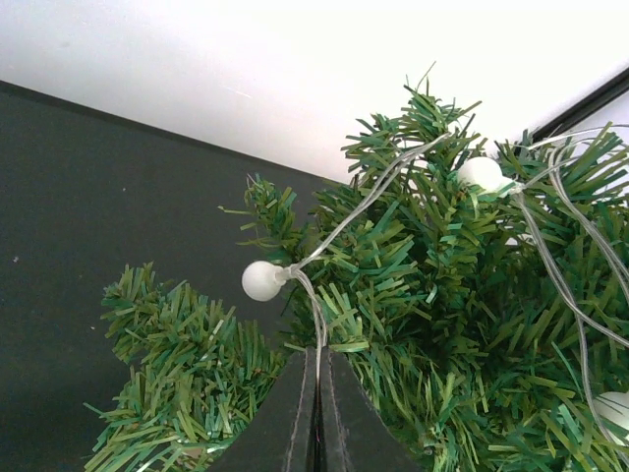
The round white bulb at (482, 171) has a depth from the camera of 13.5cm.
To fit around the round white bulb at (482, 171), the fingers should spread 1.5cm.
